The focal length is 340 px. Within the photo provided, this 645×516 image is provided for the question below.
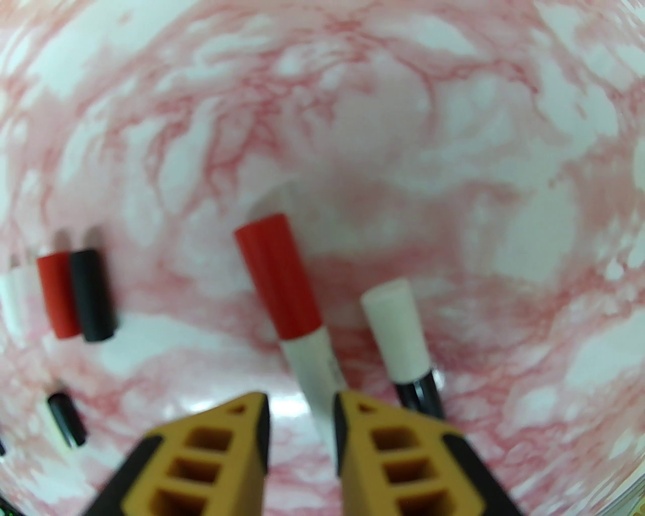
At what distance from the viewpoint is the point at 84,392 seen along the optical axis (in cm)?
13.0

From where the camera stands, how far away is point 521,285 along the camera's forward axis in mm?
105

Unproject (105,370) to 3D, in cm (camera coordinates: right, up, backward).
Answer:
(-9.2, -5.9, -12.7)

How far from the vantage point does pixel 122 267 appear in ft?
0.396

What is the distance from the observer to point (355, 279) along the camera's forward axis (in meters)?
0.111

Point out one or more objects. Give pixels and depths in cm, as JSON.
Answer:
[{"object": "white pen", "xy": [315, 368], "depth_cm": 10.1}, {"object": "red cap", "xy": [276, 277], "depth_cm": 9.9}, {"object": "black pen", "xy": [420, 395], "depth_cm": 9.8}]

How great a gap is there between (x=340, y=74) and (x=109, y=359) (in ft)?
0.495

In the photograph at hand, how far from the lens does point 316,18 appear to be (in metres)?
0.105

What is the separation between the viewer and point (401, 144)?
0.347 feet

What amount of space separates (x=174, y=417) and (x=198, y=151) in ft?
0.366

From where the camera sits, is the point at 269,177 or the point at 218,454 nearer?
the point at 218,454

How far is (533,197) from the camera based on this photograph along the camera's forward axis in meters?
0.101

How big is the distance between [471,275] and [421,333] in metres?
0.028

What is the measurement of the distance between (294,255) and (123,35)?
12.8 centimetres

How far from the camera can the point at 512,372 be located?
0.107 meters

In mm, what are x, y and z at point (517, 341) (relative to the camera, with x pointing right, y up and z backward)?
(84, -39, -106)

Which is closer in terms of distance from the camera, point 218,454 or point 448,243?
point 218,454
